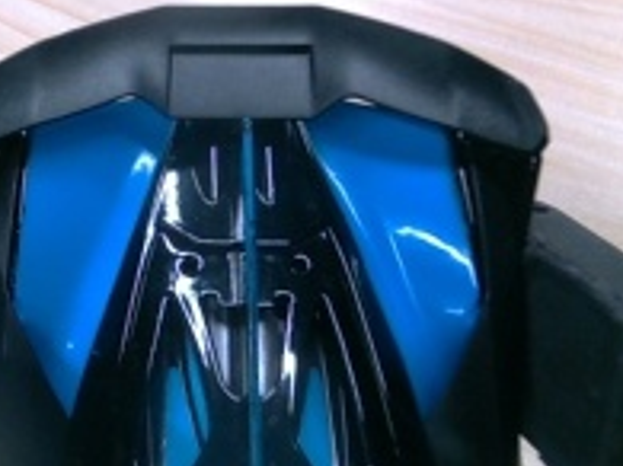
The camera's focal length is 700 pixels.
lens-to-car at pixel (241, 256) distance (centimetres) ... 7.3
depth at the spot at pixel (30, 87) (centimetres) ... 7.0
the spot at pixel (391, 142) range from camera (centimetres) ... 7.6
